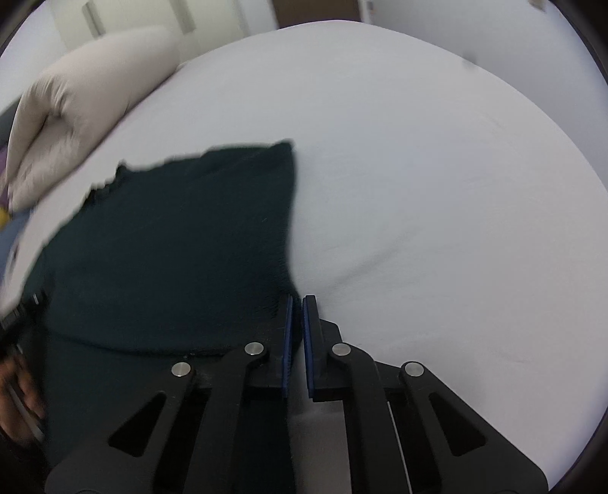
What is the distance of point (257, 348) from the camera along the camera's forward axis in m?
0.09

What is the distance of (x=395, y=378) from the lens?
74 mm

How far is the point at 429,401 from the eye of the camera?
0.185ft

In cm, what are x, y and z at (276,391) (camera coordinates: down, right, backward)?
(5.0, -0.8, -7.4)

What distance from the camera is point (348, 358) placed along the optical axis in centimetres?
8.1

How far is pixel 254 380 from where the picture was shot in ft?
0.25

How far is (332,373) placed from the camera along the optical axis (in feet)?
0.26

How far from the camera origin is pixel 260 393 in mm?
76

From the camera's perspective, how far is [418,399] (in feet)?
0.19

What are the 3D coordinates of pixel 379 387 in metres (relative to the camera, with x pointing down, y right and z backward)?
(0.044, 0.027, -0.065)

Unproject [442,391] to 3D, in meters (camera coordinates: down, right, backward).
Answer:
(0.049, 0.051, -0.061)

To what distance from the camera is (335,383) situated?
0.07 metres

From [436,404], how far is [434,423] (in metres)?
0.01
